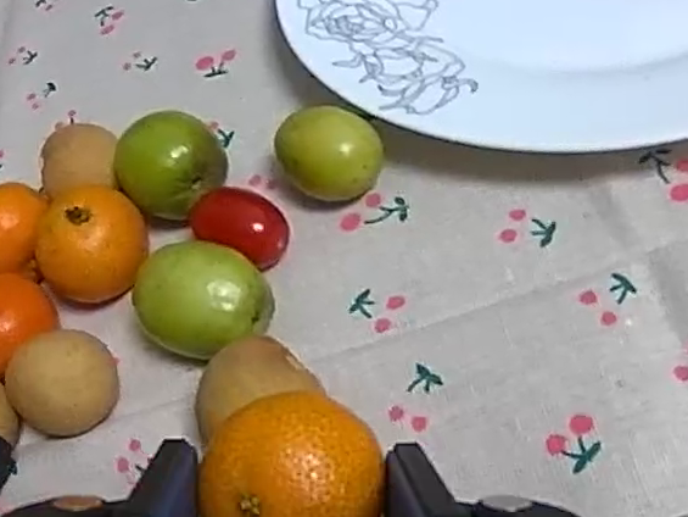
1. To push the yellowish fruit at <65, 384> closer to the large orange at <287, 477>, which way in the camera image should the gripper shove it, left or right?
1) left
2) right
2) right
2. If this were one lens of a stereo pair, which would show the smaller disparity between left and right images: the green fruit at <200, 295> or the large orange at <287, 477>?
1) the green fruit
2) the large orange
1) the green fruit
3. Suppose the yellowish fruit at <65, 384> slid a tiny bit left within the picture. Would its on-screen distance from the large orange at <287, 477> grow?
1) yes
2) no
1) yes
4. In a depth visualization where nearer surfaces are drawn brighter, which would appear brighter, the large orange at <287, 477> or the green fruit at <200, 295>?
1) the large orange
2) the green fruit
1) the large orange
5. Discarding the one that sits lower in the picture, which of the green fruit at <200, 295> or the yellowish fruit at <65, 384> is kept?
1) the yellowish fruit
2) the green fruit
2) the green fruit
